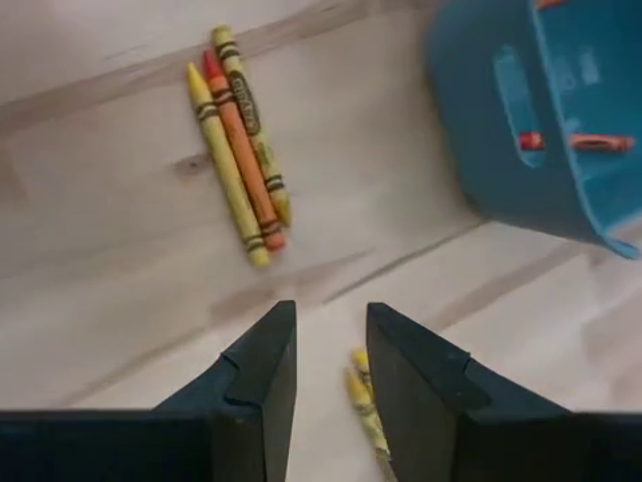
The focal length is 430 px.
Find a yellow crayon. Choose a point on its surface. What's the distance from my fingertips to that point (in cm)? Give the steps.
Where the fingertips would meet: pixel (334, 320), depth ≈ 11.0 cm
Yellow crayon: pixel (202, 99), depth ≈ 18.4 cm
Ahead = object depth − fingertip depth = 18.4 − 11.0 = 7.4 cm
Right of the fingertips ≈ -4.9 cm
Down from the fingertips ≈ -8.1 cm
Total distance = √(ahead² + right² + down²) = √(7.4² + (-4.9)² + (-8.1)²) = 12.0 cm
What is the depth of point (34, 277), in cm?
17.4
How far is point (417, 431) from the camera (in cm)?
7.4
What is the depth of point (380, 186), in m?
0.219
